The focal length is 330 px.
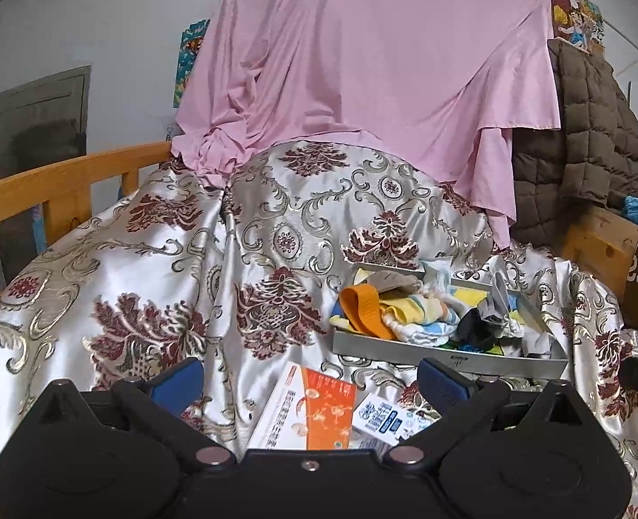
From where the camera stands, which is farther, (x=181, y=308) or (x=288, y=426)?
(x=181, y=308)

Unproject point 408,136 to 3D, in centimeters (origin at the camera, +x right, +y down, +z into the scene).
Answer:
(30.3, -42.0, 104.8)

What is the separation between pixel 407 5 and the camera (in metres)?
0.917

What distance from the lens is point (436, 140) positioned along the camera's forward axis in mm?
1046

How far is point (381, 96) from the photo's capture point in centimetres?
102.6

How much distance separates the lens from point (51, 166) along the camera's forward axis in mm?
392

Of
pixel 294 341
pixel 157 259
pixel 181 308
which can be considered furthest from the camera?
pixel 294 341

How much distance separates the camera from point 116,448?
0.165ft

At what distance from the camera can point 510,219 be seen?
0.800 m

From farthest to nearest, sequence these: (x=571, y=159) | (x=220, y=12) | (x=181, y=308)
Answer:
(x=220, y=12) → (x=571, y=159) → (x=181, y=308)

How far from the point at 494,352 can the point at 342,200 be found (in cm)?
43.2

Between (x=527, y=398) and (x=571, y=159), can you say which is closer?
(x=527, y=398)

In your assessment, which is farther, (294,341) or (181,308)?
(294,341)

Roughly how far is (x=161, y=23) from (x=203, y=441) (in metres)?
1.522

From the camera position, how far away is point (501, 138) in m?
0.775

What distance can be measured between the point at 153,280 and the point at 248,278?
19.9 cm

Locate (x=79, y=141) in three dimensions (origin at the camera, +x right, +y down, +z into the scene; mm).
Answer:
(-1112, -579, 1182)

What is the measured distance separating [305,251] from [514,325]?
1.294ft

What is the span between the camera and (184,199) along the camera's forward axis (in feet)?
2.024

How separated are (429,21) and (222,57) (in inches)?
29.88

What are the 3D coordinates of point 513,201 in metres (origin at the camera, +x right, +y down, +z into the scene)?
(0.531, -0.165, 0.787)

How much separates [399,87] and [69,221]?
1.051 meters

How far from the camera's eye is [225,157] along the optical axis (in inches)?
34.42
